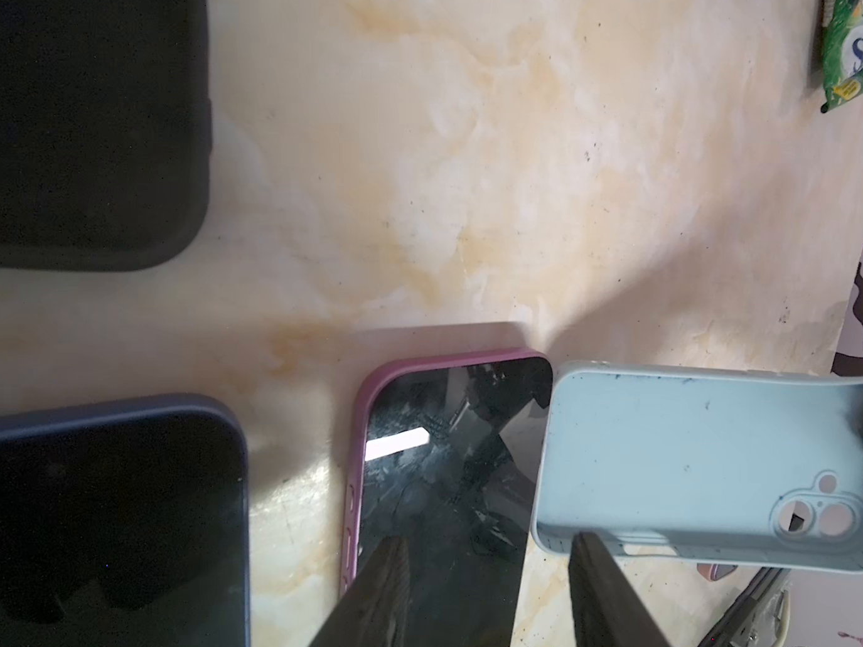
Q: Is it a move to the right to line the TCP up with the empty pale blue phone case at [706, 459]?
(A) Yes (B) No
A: A
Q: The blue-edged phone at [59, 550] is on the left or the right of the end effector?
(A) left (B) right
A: A
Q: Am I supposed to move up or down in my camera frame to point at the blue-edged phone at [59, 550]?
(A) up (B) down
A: A
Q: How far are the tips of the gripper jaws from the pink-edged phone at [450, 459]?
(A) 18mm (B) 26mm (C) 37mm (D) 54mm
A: C
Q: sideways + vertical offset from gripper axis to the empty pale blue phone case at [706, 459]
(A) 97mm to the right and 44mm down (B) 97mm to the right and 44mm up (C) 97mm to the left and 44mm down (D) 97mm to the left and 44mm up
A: A
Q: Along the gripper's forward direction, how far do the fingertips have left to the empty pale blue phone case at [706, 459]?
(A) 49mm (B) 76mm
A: B
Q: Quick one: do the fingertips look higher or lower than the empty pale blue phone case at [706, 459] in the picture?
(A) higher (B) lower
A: B
